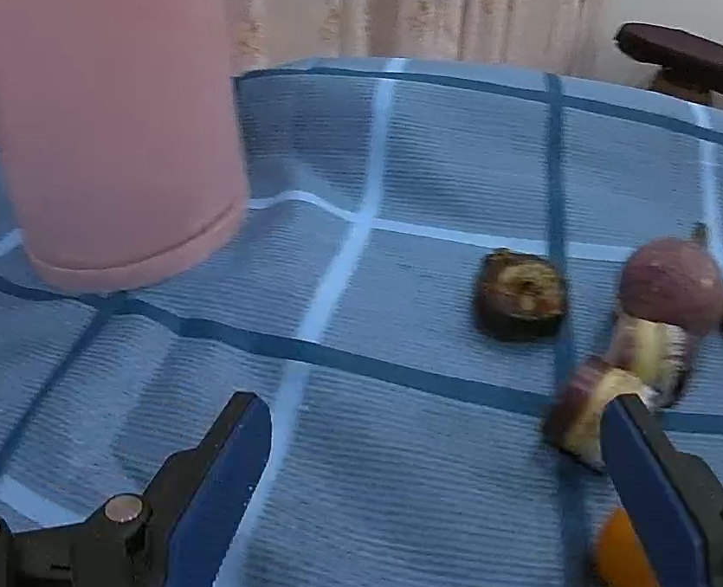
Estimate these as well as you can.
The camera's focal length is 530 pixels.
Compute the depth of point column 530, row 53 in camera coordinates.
About 1.833 m.
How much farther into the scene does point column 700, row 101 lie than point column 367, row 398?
About 1.466 m.
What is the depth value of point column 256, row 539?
About 0.151 m.
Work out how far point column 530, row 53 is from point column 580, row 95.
About 1.801 m.
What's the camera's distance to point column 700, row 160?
About 0.277 m.
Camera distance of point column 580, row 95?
About 0.299 m.
